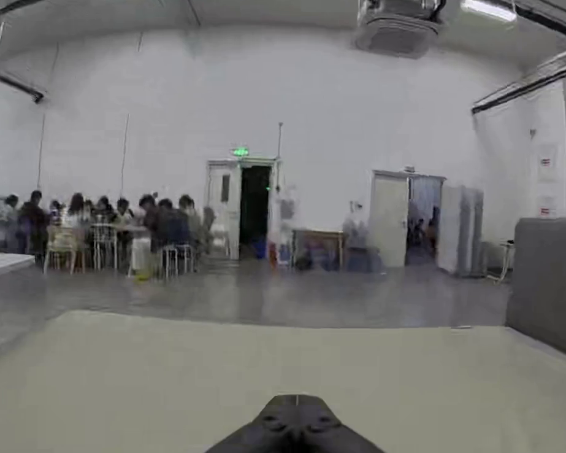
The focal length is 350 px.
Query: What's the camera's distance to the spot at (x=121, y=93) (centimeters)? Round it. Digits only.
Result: 734
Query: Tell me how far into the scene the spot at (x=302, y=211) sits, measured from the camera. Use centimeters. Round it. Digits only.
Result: 745
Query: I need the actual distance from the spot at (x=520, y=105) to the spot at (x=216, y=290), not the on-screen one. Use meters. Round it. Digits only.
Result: 8.64
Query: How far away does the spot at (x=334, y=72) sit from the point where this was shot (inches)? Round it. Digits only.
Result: 291
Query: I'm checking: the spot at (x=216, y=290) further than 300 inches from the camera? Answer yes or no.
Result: No
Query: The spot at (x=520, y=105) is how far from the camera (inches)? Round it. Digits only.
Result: 292
